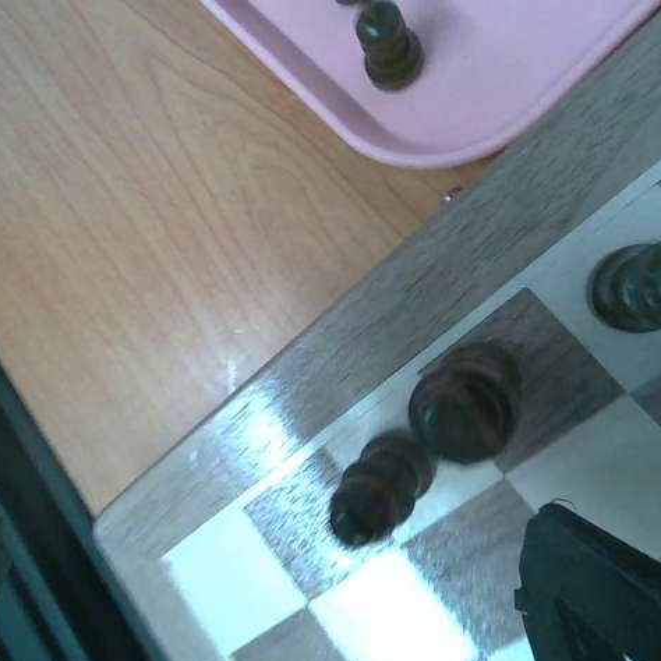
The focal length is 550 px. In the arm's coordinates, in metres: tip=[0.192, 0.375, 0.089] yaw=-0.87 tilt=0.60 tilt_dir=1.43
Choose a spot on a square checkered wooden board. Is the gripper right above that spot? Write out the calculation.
Square checkered wooden board: at (608, 439)
Where the gripper would land: (343, 466)
Error right in the image: about 0.057 m
Error up in the image: about 0.012 m
Image right, in the arm's axes = (cos(yaw), sin(yaw)) = (cos(-0.87), sin(-0.87)) = (0.645, -0.764)
Image up, in the arm's axes = (-sin(yaw), cos(yaw)) = (0.764, 0.645)
Move = error right * image right + error up * image up = 0.057 * (0.645, -0.764) + 0.012 * (0.764, 0.645) = (0.046, -0.036) m
Target = tip + move = (0.192, 0.375) + (0.046, -0.036) = (0.238, 0.339) m
Distance to move = sqrt(0.046^2 + (-0.036)^2) = 0.058 m
Lined up (within 0.02 m)? 0.058 >= 0.02, so no
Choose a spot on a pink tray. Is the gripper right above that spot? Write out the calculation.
Pink tray: at (502, 56)
Where the gripper would land: (343, 466)
Error right in the image: about 0.035 m
Error up in the image: about 0.105 m
Image right, in the arm's axes = (cos(yaw), sin(yaw)) = (cos(-0.87), sin(-0.87)) = (0.645, -0.764)
Image up, in the arm's axes = (-sin(yaw), cos(yaw)) = (0.764, 0.645)
Move = error right * image right + error up * image up = 0.035 * (0.645, -0.764) + 0.105 * (0.764, 0.645) = (0.103, 0.041) m
Target = tip + move = (0.192, 0.375) + (0.103, 0.041) = (0.295, 0.416) m
Distance to move = sqrt(0.103^2 + 0.041^2) = 0.111 m
Lined up (within 0.02 m)? 0.111 >= 0.02, so no
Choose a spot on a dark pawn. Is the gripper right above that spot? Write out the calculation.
Dark pawn: at (465, 403)
Where the gripper would land: (343, 466)
Error right in the image: about 0.033 m
Error up in the image: about 0.025 m
Image right, in the arm's axes = (cos(yaw), sin(yaw)) = (cos(-0.87), sin(-0.87)) = (0.645, -0.764)
Image up, in the arm's axes = (-sin(yaw), cos(yaw)) = (0.764, 0.645)
Move = error right * image right + error up * image up = 0.033 * (0.645, -0.764) + 0.025 * (0.764, 0.645) = (0.040, -0.009) m
Target = tip + move = (0.192, 0.375) + (0.040, -0.009) = (0.232, 0.366) m
Distance to move = sqrt(0.040^2 + (-0.009)^2) = 0.041 m
Lined up (within 0.02 m)? 0.041 >= 0.02, so no
